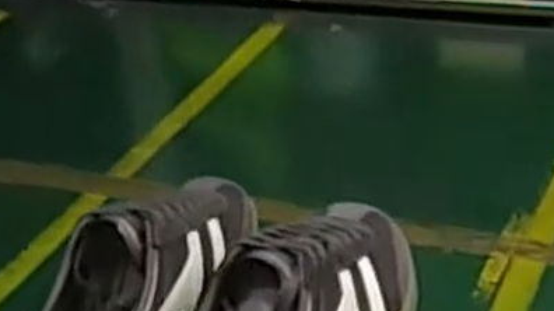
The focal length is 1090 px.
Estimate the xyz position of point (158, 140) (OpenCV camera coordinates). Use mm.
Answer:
(-102, -12, 947)

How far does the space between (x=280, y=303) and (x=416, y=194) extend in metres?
0.694

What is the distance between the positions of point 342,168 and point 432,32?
0.615 feet

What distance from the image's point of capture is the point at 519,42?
119.9 centimetres

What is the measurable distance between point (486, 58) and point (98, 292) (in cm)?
68.1

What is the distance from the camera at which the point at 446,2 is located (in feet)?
3.860

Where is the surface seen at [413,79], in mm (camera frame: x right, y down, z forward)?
(155, -86, 1238)

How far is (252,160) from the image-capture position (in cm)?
143.4

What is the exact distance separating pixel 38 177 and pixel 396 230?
0.539 metres

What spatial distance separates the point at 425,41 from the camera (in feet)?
4.014

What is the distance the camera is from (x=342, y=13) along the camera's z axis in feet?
3.946

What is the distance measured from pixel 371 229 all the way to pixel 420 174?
0.553 metres

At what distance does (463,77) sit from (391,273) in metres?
0.587

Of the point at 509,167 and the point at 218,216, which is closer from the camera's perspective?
the point at 218,216

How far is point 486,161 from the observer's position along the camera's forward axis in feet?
4.048

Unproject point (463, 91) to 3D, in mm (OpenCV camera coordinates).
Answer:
(211, -72, 1229)

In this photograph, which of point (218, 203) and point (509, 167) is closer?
point (218, 203)

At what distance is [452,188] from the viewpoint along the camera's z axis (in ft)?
4.084

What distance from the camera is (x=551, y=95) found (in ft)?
3.918

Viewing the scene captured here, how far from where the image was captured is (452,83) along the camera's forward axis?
4.032 ft
